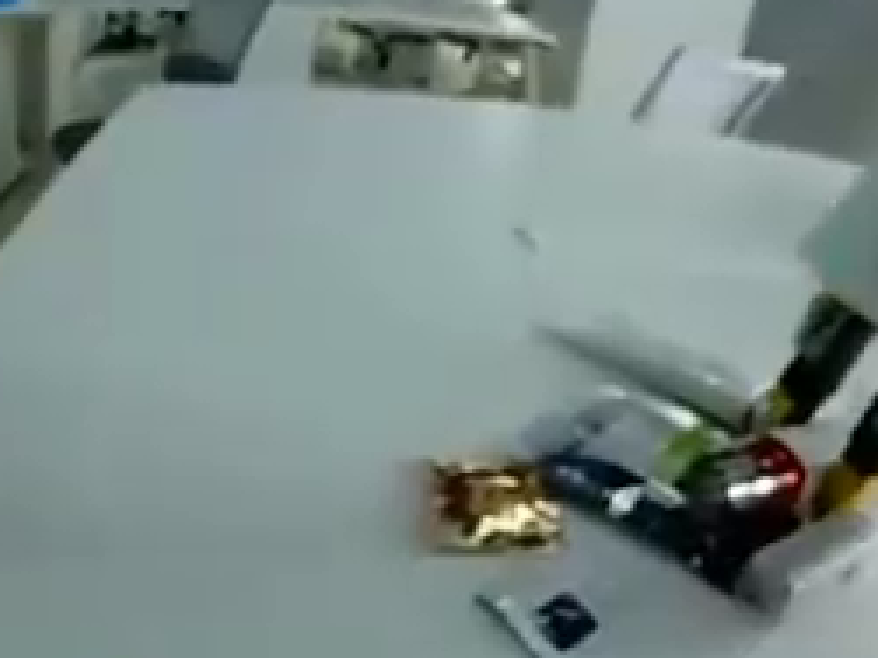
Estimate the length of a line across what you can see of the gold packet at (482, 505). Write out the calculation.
True size ~ 6.0 cm
Opposite edges: (432, 505), (557, 505)
Size in the image = 557 - 432 = 125 px
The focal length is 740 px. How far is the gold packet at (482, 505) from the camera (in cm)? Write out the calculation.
Depth = focal length * true size / size in the image = 740 * 6.0 / 125 = 35.5 cm
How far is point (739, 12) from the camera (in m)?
2.70
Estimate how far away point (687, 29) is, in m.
2.70
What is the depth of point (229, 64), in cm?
175.7
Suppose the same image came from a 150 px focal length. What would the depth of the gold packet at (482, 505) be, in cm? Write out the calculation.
Depth = focal length * true size / size in the image = 150 * 6.0 / 125 = 7.2 cm
